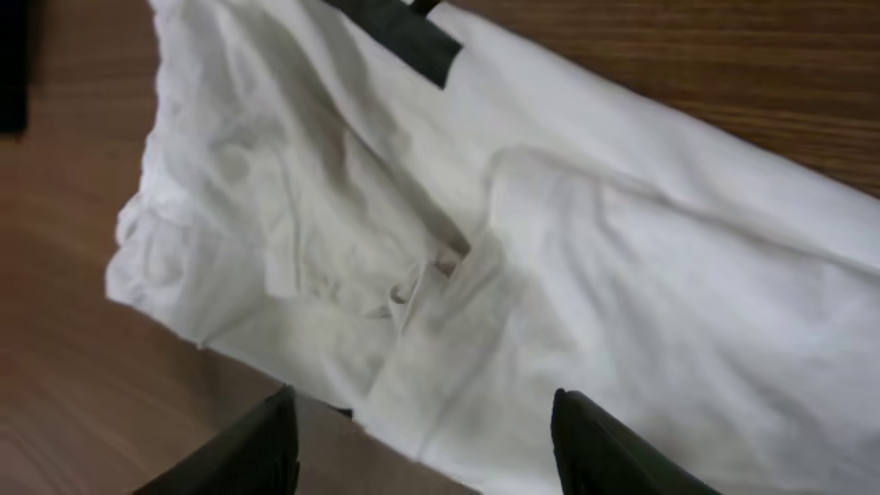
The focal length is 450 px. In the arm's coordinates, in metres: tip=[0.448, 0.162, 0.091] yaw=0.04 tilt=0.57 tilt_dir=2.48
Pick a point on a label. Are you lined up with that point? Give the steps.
Label: at (399, 35)
Spot straight below the gripper: (541, 315)
Gap right in the image: about -0.067 m
Gap up in the image: about 0.122 m
Image right, in the arm's axes = (cos(yaw), sin(yaw)) = (cos(0.04), sin(0.04)) = (0.999, 0.040)
Image up, in the arm's axes = (-sin(yaw), cos(yaw)) = (-0.040, 0.999)
Move = gap right * image right + gap up * image up = -0.067 * (0.999, 0.040) + 0.122 * (-0.040, 0.999) = (-0.072, 0.119) m
New position = tip + move = (0.448, 0.162) + (-0.072, 0.119) = (0.376, 0.281) m
Distance to move = sqrt((-0.072)^2 + 0.119^2) = 0.139 m
Lined up (within 0.02 m)? 0.139 >= 0.02, so no
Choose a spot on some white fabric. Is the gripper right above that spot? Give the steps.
White fabric: at (591, 275)
Spot straight below the gripper: (541, 315)
Gap right in the image: about 0.018 m
Gap up in the image: about 0.017 m
Image right, in the arm's axes = (cos(yaw), sin(yaw)) = (cos(0.04), sin(0.04)) = (0.999, 0.040)
Image up, in the arm's axes = (-sin(yaw), cos(yaw)) = (-0.040, 0.999)
Move = gap right * image right + gap up * image up = 0.018 * (0.999, 0.040) + 0.017 * (-0.040, 0.999) = (0.017, 0.018) m
New position = tip + move = (0.448, 0.162) + (0.017, 0.018) = (0.465, 0.180) m
Distance to move = sqrt(0.017^2 + 0.018^2) = 0.025 m
Lined up (within 0.02 m)? 0.025 >= 0.02, so no
